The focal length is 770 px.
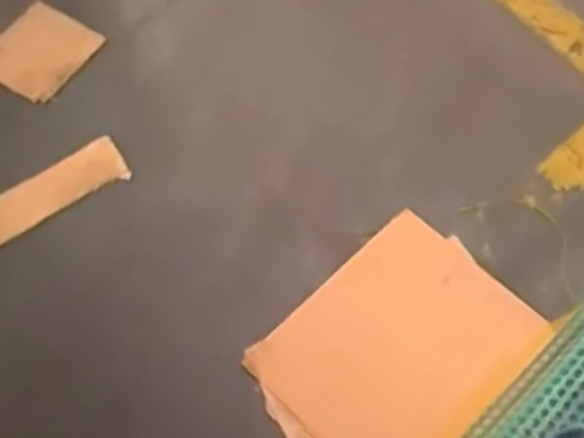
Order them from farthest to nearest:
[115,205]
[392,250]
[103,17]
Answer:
[103,17] > [115,205] > [392,250]

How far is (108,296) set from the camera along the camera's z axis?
1.726 m

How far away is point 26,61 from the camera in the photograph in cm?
194.0

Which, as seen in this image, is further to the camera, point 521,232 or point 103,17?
point 103,17

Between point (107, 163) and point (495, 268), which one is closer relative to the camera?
point (495, 268)

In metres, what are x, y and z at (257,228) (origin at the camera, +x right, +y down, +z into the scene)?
(-0.072, 0.022, 1.715)

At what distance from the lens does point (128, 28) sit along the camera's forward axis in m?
1.976

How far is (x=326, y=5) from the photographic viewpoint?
2.052m

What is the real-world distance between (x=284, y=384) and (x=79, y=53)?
0.975 meters

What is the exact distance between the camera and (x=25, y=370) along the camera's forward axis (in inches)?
67.33

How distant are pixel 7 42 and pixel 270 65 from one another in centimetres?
63.2

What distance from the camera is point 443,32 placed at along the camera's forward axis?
1.981m

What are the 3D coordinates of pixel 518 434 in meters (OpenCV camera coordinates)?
(0.193, 0.183, 0.633)

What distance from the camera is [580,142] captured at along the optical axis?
5.447 ft

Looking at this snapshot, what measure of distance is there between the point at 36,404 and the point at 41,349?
120 mm

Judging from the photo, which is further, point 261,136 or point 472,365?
point 261,136

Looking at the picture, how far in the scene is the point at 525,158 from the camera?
1.726 meters

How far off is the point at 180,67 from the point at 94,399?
809 millimetres

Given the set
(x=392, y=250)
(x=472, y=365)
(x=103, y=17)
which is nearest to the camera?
(x=472, y=365)

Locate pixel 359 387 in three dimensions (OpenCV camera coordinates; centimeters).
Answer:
(13.1, 32.2, 146.2)

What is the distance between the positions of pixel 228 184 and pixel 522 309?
2.378 feet

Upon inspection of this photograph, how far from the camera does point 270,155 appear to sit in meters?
1.818

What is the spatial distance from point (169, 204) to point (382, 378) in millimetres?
630
